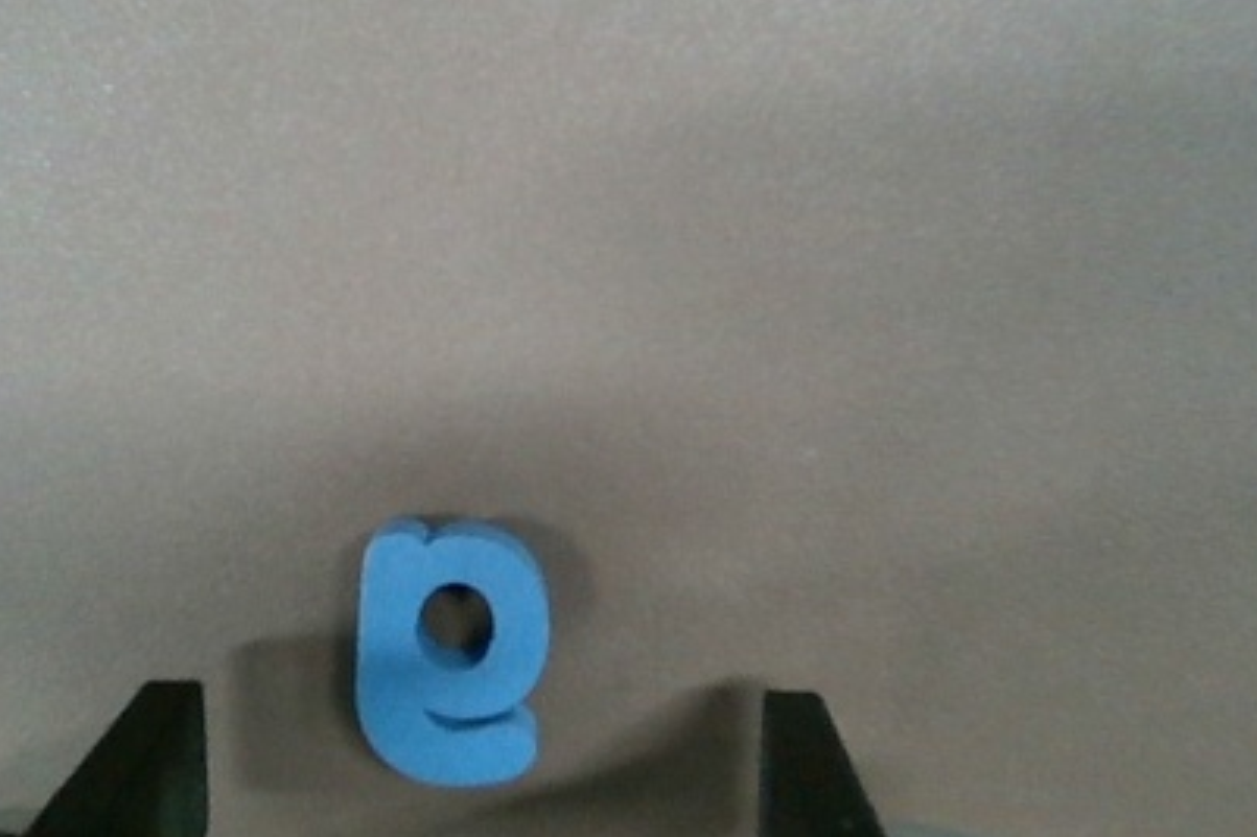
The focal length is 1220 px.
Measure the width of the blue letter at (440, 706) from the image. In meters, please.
0.023m

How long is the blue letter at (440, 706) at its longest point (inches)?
1.3in

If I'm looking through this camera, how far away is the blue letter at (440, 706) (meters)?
0.151m

